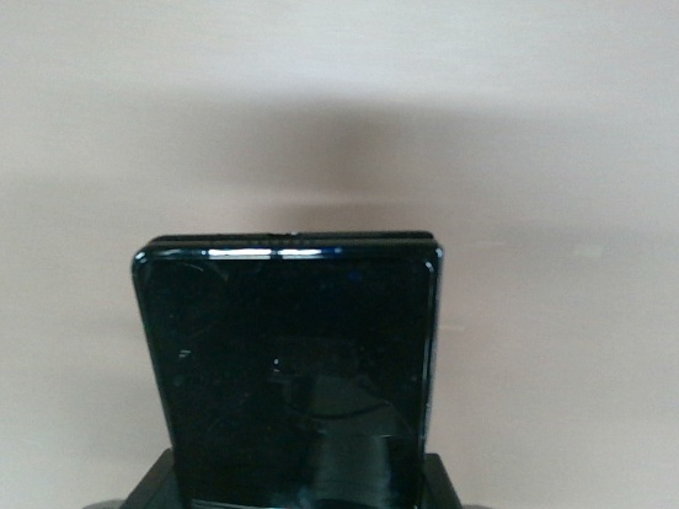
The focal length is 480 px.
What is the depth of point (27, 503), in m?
0.290
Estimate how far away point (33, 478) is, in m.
0.281
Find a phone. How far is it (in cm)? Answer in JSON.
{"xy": [292, 341], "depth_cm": 11.9}
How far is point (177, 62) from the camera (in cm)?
18.6
